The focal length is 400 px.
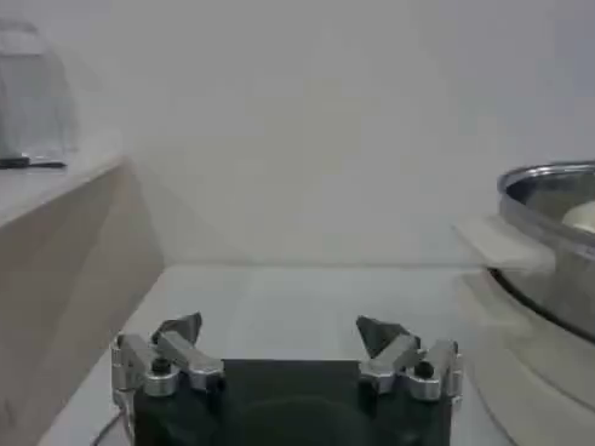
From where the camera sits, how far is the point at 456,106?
2.022 ft

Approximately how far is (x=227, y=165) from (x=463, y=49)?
0.389 metres

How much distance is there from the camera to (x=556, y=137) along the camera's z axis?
62.9 cm

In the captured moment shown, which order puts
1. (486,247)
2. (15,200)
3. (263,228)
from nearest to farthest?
(486,247) < (15,200) < (263,228)

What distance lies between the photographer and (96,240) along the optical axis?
2.325 ft

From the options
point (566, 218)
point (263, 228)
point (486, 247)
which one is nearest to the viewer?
point (486, 247)

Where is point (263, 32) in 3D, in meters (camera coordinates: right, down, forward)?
(-0.051, -0.281, 0.585)

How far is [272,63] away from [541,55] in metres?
0.378

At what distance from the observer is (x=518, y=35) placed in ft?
1.906

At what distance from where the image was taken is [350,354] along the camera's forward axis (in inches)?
19.45

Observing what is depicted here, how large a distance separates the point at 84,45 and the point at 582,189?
695mm

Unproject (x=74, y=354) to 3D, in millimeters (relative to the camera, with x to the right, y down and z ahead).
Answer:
(-468, 276, 795)

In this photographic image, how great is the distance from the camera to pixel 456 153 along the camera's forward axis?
0.641 m

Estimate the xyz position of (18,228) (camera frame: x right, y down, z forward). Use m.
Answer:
(-0.525, 0.010, 0.704)

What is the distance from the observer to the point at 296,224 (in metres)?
0.688

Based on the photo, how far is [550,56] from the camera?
0.590m

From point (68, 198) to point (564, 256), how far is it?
28.18 inches

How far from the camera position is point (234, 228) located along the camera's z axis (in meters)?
0.695

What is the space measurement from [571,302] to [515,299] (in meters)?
0.046

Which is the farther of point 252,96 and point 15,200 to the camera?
point 252,96

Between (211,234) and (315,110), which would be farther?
(211,234)

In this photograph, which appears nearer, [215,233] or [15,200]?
[15,200]

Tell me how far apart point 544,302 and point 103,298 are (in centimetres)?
71.7
